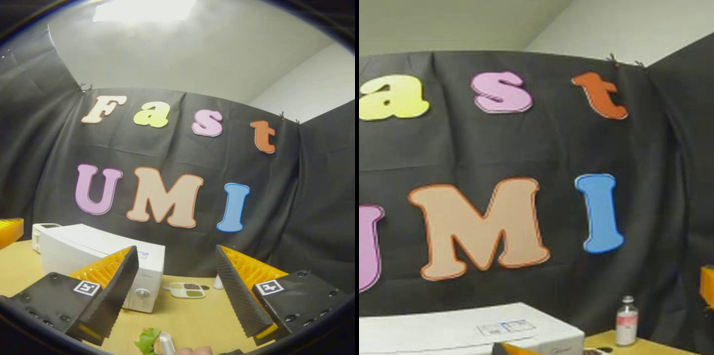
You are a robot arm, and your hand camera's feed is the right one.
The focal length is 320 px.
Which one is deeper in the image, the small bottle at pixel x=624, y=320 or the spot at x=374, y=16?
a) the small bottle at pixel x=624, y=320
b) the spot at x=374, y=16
b) the spot at x=374, y=16
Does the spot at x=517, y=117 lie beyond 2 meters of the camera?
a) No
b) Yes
a) No
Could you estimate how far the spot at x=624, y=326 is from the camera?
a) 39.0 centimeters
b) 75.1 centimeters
b) 75.1 centimeters
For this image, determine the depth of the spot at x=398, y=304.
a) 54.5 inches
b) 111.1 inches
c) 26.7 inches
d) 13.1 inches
c) 26.7 inches
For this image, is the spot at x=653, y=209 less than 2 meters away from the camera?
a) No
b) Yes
b) Yes
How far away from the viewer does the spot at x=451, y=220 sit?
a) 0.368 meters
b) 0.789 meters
b) 0.789 meters
